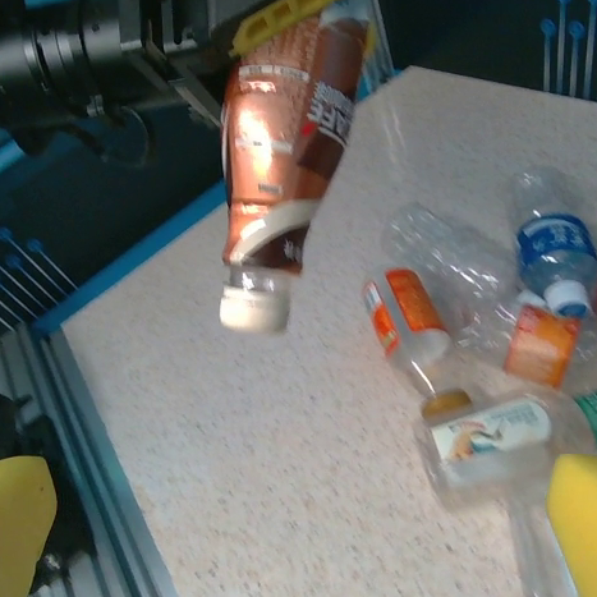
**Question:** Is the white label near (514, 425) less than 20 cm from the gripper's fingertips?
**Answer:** No.

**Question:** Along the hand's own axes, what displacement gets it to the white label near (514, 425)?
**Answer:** Right 15.1 cm, down 15.8 cm, forward 19.8 cm.

